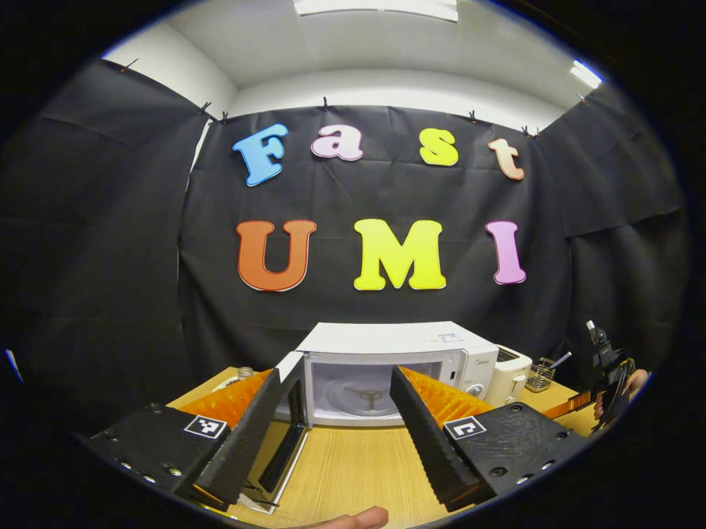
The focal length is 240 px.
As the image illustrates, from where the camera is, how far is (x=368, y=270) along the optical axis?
84.7cm

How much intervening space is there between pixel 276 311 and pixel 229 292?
0.674 ft

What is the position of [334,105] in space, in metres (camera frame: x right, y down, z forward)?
(-0.080, -0.942, 0.958)

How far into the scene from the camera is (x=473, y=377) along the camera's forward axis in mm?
368

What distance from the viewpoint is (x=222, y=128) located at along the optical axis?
0.883m

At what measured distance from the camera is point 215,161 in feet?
2.804

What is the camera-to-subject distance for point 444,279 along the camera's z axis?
0.844 meters

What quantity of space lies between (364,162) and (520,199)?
0.739 m

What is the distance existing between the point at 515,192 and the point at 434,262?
0.583 m

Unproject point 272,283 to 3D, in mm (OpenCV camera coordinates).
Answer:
(-293, 80, 818)

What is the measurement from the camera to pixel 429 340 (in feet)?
1.523

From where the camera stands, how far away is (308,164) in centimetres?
90.8

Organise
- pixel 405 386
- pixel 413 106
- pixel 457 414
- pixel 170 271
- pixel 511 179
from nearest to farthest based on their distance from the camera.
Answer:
pixel 457 414 → pixel 405 386 → pixel 170 271 → pixel 511 179 → pixel 413 106

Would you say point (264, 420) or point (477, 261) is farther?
point (477, 261)

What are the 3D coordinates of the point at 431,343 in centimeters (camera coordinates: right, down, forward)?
(16.2, 18.2, 43.9)

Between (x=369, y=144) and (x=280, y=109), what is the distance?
59.6 centimetres

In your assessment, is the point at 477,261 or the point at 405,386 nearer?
the point at 405,386

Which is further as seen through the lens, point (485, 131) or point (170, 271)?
point (485, 131)

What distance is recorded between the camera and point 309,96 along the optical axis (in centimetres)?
101.3

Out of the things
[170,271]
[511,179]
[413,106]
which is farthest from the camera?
[413,106]

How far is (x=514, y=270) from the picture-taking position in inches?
31.73

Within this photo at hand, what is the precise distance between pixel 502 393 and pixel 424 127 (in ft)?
4.055

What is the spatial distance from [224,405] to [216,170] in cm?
109.8
